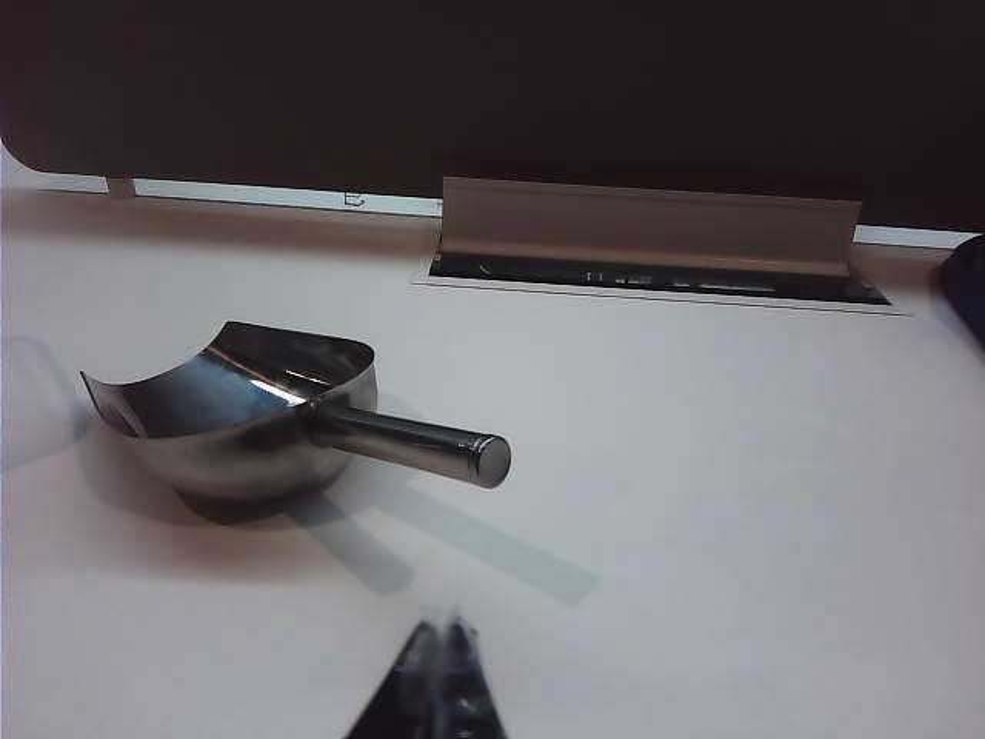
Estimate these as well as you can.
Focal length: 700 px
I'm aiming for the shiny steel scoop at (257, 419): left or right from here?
left
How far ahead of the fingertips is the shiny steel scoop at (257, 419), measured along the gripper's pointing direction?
17.1 cm
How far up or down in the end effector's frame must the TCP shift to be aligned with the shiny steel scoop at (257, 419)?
8.8 cm down
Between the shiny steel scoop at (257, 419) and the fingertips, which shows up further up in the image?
the shiny steel scoop at (257, 419)
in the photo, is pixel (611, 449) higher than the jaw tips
yes
